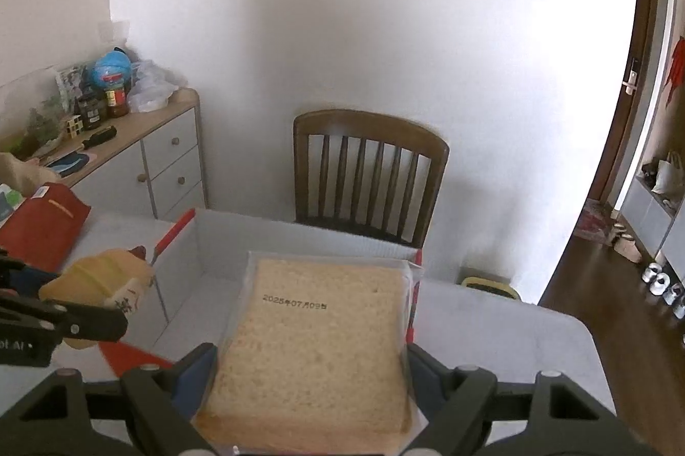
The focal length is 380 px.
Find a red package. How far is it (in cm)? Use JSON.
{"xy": [41, 233], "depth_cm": 50.4}
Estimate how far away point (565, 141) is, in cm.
89.1
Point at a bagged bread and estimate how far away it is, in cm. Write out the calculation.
Position in the image: (312, 364)
Opposite edges: (220, 352), (403, 358)
Span in the image = √((403 - 220)² + (358 - 352)²) = 183 px
Real span ≈ 6.6 cm
Depth = focal length × real span / span in the image = 380 × 6.6 / 183 = 13.7 cm
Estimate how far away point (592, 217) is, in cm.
217.4
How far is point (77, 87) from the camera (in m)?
0.910
